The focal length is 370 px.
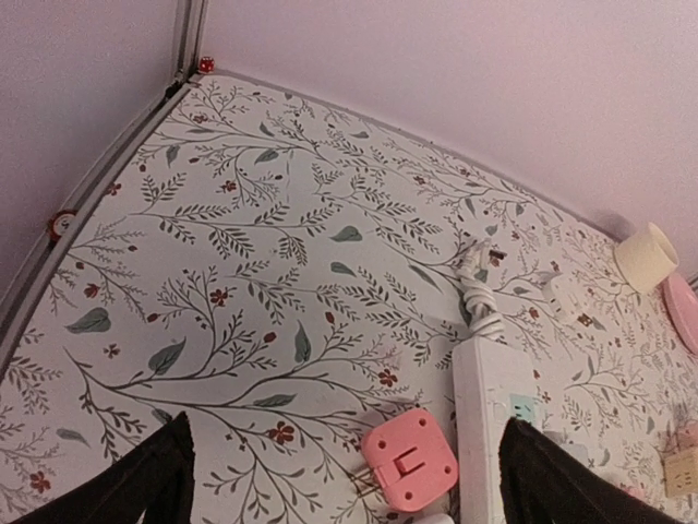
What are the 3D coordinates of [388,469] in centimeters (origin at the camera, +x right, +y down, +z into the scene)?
(2.8, 13.8, 21.3)

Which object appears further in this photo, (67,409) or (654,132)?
(654,132)

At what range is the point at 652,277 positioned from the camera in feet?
1.526

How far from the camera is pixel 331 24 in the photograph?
15.97 inches

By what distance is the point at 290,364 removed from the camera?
0.821ft

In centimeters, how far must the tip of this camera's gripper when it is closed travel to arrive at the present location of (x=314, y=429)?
15.1

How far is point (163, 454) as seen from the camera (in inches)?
2.92

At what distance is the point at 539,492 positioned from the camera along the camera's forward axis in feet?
0.228

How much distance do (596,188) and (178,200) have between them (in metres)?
0.629

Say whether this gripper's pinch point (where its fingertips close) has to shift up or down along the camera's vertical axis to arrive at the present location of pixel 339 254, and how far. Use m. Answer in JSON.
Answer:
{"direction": "up", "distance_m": 0.054}

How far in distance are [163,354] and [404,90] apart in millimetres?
432

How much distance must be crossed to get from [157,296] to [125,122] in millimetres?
228

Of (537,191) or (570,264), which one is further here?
(537,191)

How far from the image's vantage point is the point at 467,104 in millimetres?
470

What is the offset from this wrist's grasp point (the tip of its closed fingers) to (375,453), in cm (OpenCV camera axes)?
(1.9, 7.5, 12.4)

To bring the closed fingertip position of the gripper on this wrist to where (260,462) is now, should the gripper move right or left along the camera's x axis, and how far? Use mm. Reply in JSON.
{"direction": "left", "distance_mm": 54}

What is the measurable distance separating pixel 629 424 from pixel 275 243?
452mm

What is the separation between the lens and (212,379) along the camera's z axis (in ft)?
0.737

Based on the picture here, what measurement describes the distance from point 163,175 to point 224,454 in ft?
0.791

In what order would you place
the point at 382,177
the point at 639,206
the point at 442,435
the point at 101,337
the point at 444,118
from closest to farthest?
the point at 101,337, the point at 442,435, the point at 382,177, the point at 444,118, the point at 639,206

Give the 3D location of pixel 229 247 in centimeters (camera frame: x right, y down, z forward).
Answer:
(-9.3, -0.8, 28.8)

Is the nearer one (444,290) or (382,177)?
(444,290)

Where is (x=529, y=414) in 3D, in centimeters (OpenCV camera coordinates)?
(14.5, 12.5, 25.2)

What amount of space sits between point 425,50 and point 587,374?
17.26 inches

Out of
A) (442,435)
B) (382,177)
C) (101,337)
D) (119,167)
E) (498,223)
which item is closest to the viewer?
(101,337)

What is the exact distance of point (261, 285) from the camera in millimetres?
279

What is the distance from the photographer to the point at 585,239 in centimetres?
51.5
